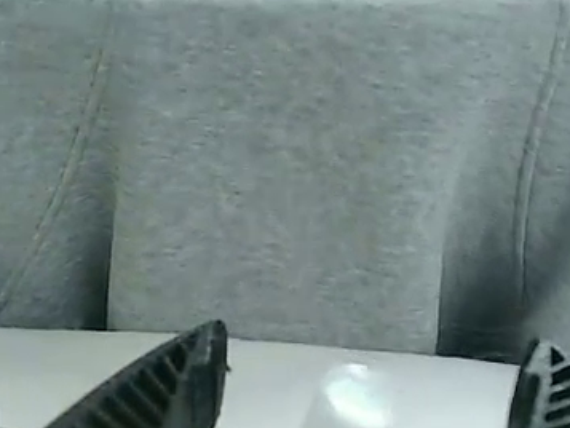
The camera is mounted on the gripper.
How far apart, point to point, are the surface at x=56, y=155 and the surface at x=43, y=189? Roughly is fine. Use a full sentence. The estimated distance from the surface at x=43, y=189 to the surface at x=56, y=155 is 1 inch.
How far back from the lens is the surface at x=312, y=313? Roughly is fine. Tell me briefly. The depth at the surface at x=312, y=313 is 17 inches.
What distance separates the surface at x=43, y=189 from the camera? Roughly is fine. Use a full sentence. The surface at x=43, y=189 has a depth from the camera of 16 inches.
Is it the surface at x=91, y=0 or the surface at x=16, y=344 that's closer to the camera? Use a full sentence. Of the two, the surface at x=91, y=0 and the surface at x=16, y=344, the one nearest the camera is the surface at x=91, y=0.
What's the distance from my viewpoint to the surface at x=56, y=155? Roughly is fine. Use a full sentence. The image puts the surface at x=56, y=155 at a depth of 16 inches.
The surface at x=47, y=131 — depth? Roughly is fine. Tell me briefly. The depth at the surface at x=47, y=131 is 16 inches.
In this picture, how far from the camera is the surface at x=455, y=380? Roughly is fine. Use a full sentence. The estimated depth of the surface at x=455, y=380 from the camera is 16 inches.
